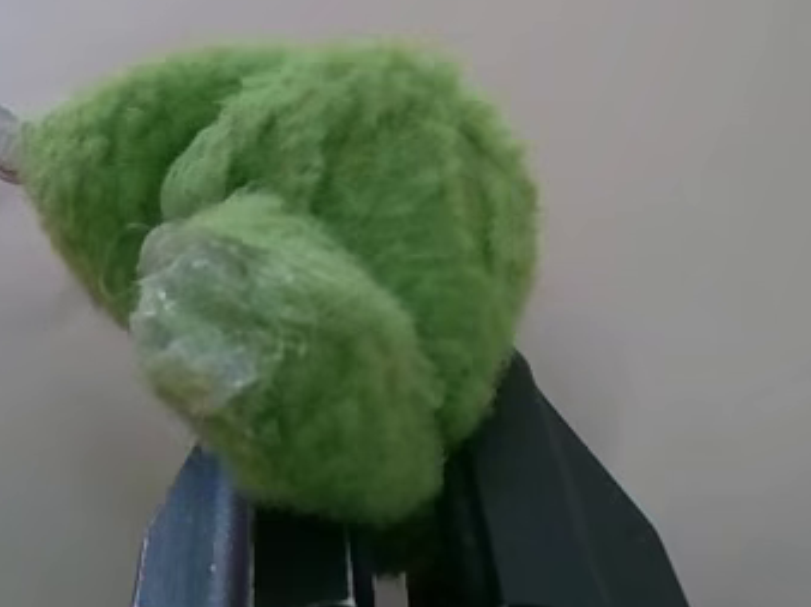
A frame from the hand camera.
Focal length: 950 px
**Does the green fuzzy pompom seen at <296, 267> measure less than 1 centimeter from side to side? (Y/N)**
N.

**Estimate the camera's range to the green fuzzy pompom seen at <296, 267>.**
63 millimeters.

